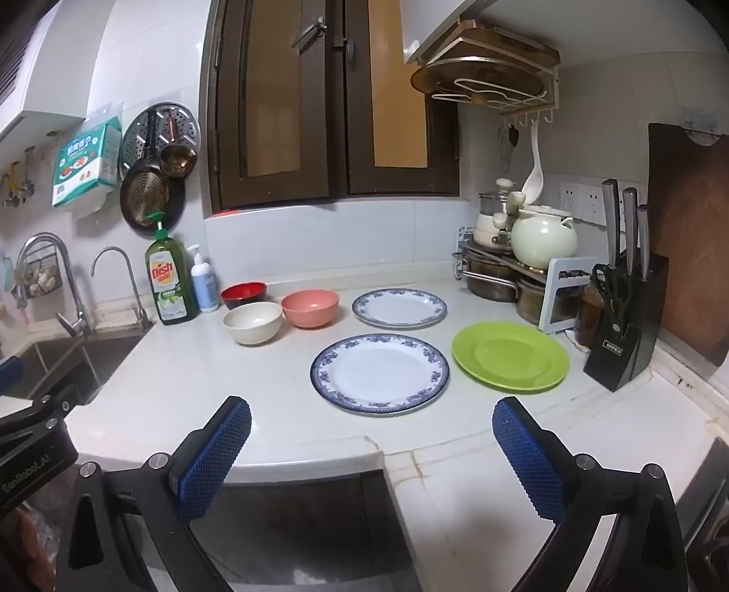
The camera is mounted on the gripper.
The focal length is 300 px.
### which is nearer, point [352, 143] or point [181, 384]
Point [181, 384].

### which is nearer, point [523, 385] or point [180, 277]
Point [523, 385].

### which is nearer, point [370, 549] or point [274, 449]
Point [274, 449].

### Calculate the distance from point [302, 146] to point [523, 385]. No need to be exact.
0.68m.

